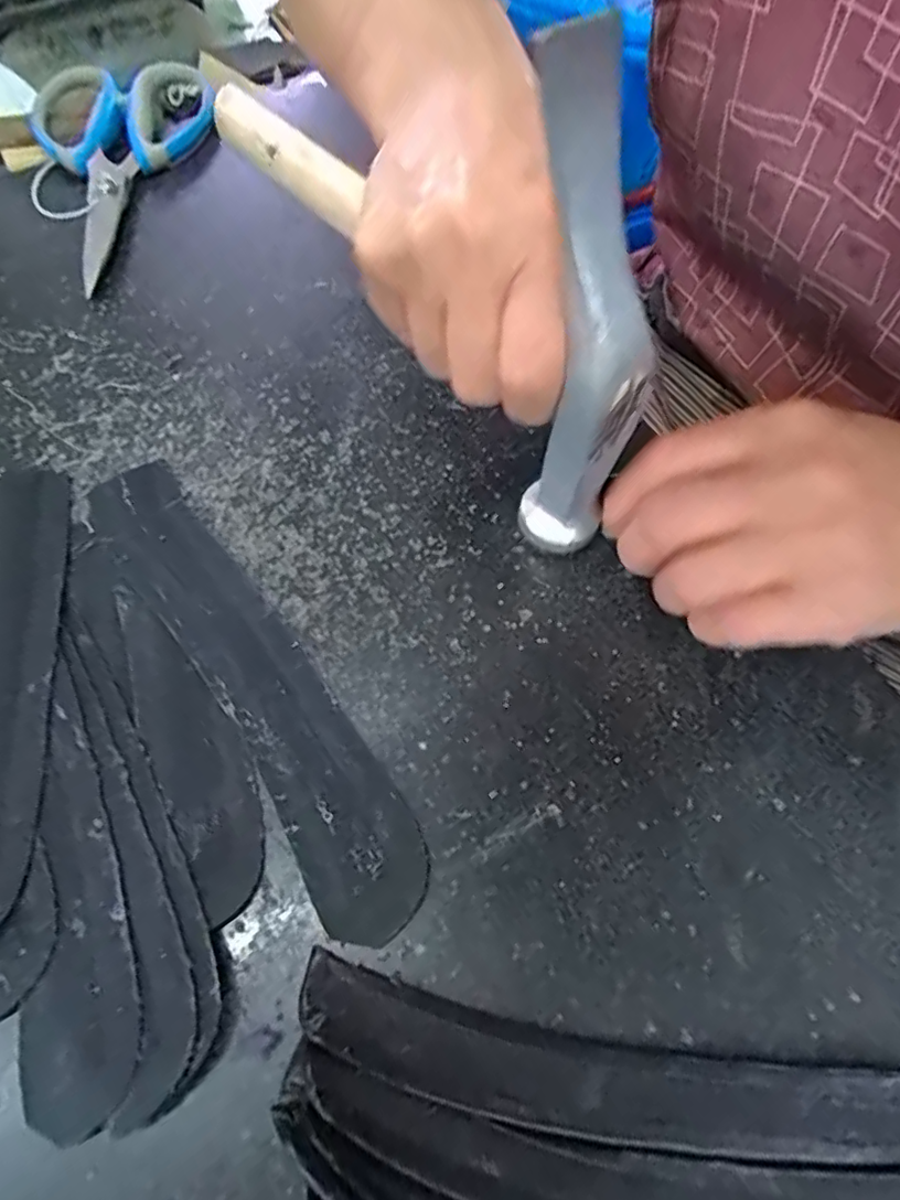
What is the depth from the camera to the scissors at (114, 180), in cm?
33.9
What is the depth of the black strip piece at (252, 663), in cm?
21.4
